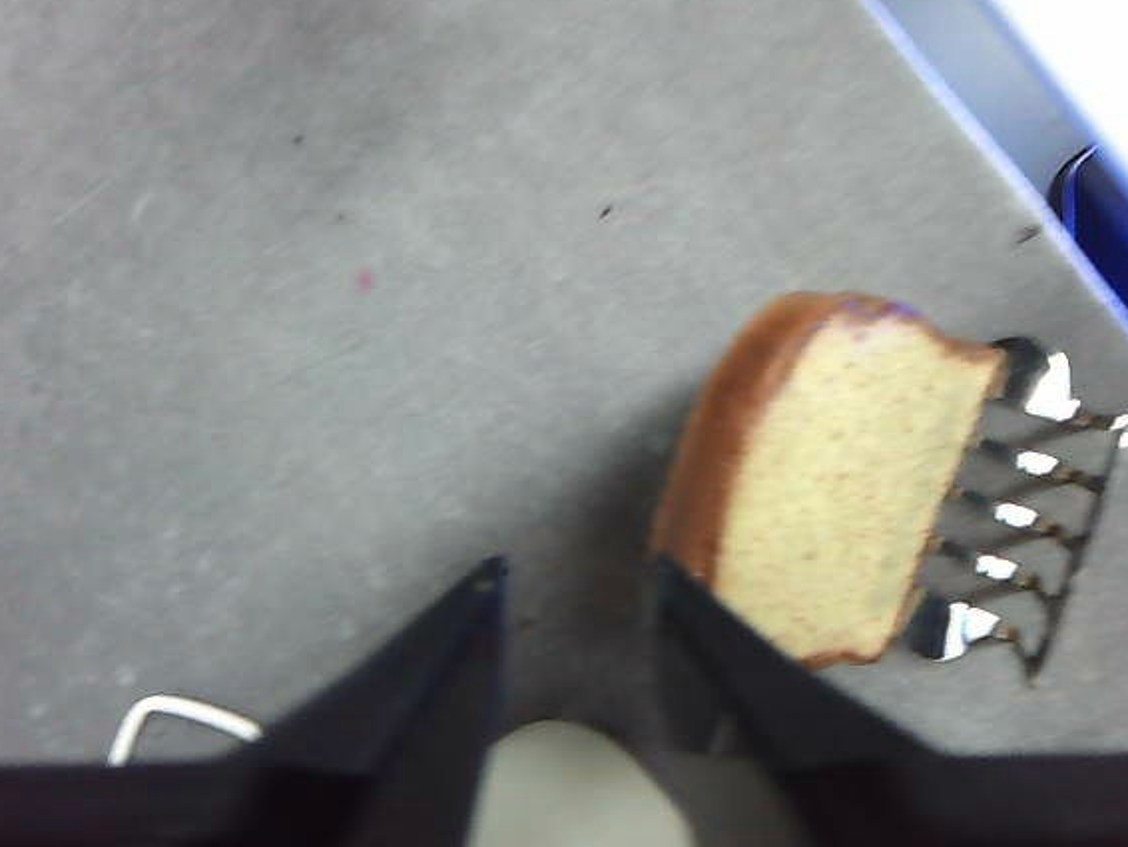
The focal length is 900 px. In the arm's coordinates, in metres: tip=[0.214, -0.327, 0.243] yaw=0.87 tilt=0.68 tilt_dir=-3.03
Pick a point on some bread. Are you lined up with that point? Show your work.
Bread: at (830, 429)
Going straight down, the gripper lands at: (885, 543)
Gap right in the picture ≈ 0.000 m
Gap up in the picture ≈ 0.033 m
Picture right, in the arm's axes = (cos(yaw), sin(yaw)) = (cos(0.87), sin(0.87)) = (0.645, 0.764)
Picture up, in the arm's axes = (-sin(yaw), cos(yaw)) = (-0.764, 0.645)
Move = gap right × picture right + gap up × picture up = 0.000 × (0.645, 0.764) + 0.033 × (-0.764, 0.645) = (-0.025, 0.021) m
Target = tip + move = (0.214, -0.327) + (-0.025, 0.021) = (0.189, -0.306) m
Length of the move = √((-0.025)² + 0.021²) = 0.033 m
Lined up (within 0.02 m)? 0.033 ≥ 0.02, so no
